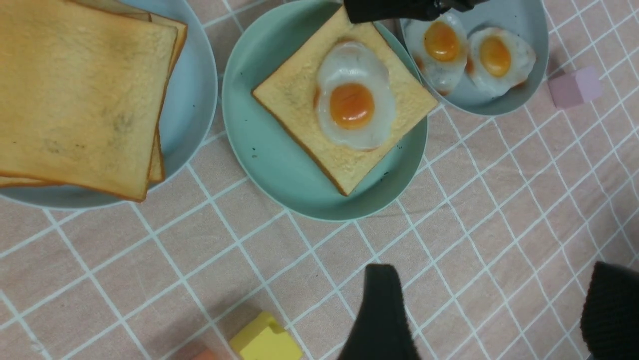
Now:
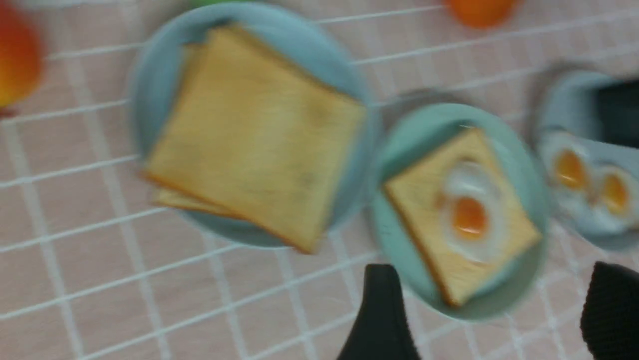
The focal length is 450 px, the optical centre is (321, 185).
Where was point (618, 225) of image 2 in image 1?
[505, 87]
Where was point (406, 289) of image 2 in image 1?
[286, 206]
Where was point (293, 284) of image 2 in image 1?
[159, 232]
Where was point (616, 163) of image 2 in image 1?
[491, 25]
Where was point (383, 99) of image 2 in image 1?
[216, 14]
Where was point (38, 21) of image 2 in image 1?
out of view
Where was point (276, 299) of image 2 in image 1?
[143, 252]
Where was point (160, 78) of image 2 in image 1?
out of view
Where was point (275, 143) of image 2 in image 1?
[73, 92]
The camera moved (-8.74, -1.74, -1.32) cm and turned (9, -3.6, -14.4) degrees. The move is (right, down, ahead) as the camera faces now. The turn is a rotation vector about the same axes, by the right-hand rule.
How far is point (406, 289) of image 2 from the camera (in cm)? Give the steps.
Match in image 1: (286, 206)
Lens distortion: small
Without the rotation = (286, 206) rotated by (-9, 3.6, 14.4) degrees = (301, 271)
Parallax in x = 301 - 406 = -105 px
Pixels from centre = 301 - 321 = -20 px
Depth = (focal length * move right - pixels from centre * move ahead) / parallax = (450 * (-8.74) - (-20) * (-1.32)) / (-105) = (-3933 - 26.4) / (-105) = -3959.4 / (-105) = 37.7 cm
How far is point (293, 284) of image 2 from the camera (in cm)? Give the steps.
Match in image 1: (159, 232)
Lens distortion: small
Without the rotation = (159, 232) rotated by (-9, 3.6, 14.4) degrees = (172, 264)
Parallax in x = 172 - 293 = -121 px
Pixels from centre = 172 - 321 = -149 px
Depth = (focal length * move right - pixels from centre * move ahead) / parallax = (450 * (-8.74) - (-149) * (-1.32)) / (-121) = (-3933 - 196.68) / (-121) = -4129.68 / (-121) = 34.1 cm
